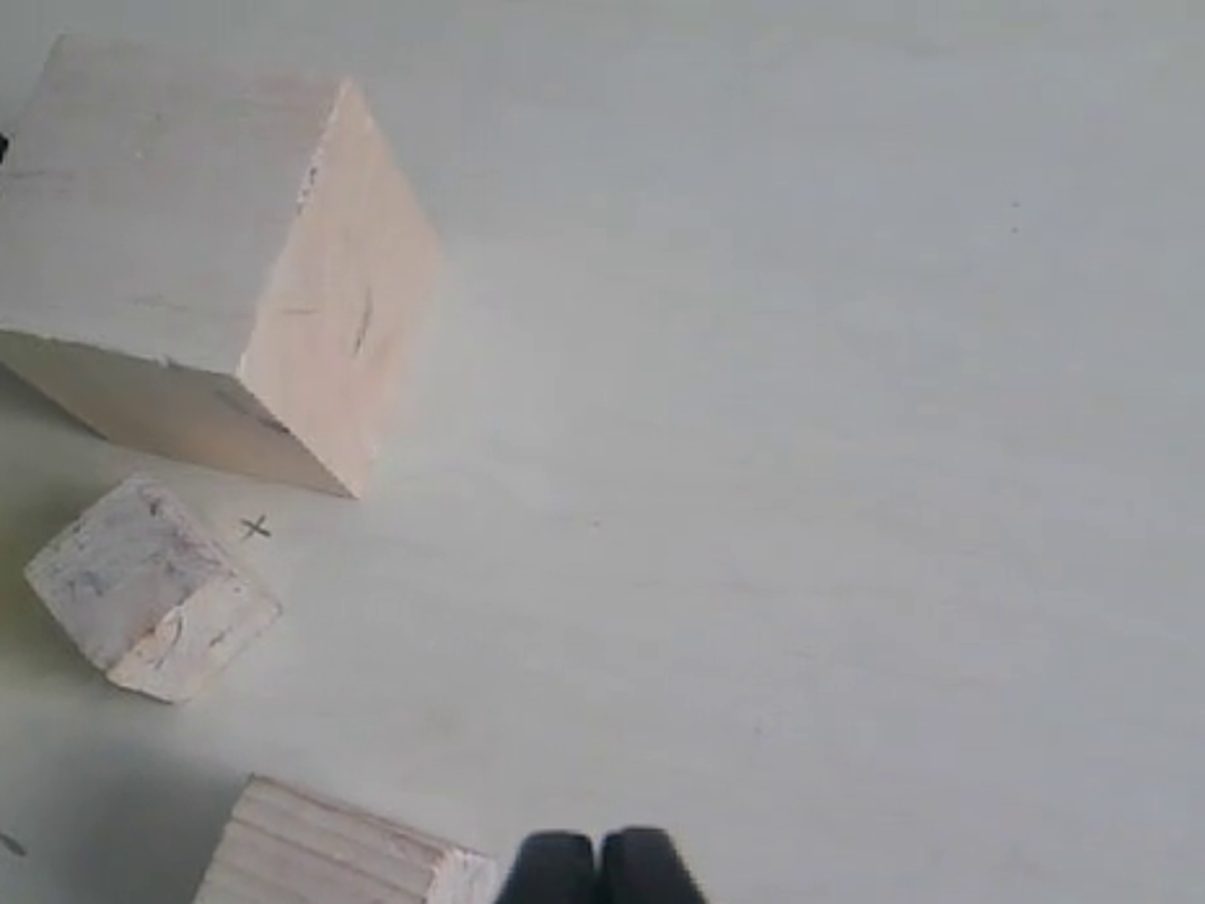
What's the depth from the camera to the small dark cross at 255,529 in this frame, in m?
Around 0.359 m
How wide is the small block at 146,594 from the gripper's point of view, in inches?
Around 2.1 in
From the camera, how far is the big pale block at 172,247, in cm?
Around 29.1 cm
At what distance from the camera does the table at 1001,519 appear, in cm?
Around 32.4 cm
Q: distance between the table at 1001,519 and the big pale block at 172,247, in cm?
Around 21.0 cm
